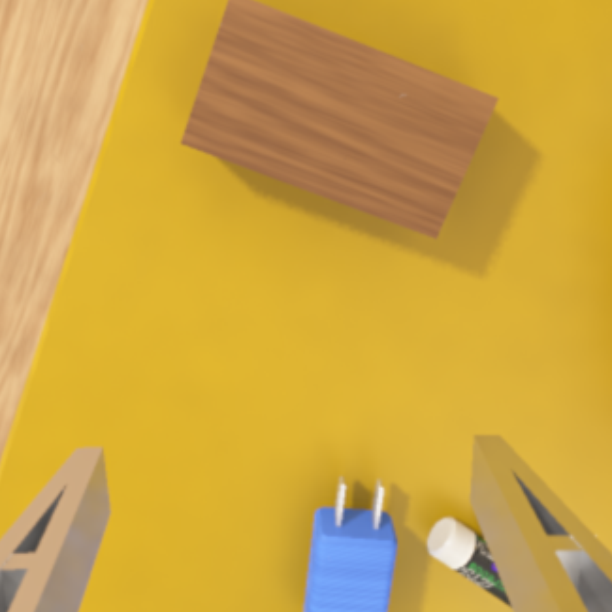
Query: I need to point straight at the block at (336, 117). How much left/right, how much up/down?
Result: Right 0.014 m; up 0.042 m
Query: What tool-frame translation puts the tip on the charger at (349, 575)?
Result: Right 0.022 m; down 0.107 m; forward 0.106 m
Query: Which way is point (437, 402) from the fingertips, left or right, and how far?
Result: Right 0.052 m
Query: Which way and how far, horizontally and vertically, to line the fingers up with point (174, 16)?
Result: Left 0.031 m; up 0.068 m
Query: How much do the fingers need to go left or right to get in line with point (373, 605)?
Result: Right 0.030 m
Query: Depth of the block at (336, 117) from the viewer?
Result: 0.209 m
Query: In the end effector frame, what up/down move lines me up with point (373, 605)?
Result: Down 0.119 m
